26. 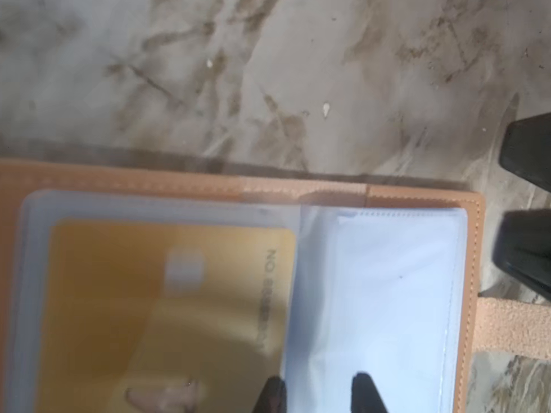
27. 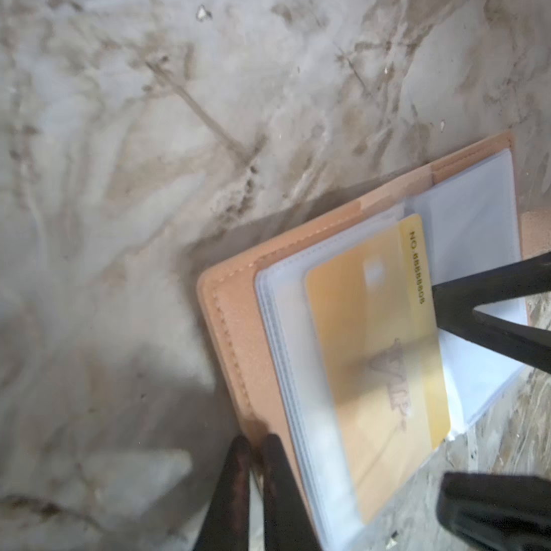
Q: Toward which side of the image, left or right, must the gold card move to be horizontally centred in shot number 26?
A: right
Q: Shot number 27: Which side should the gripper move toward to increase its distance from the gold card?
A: left
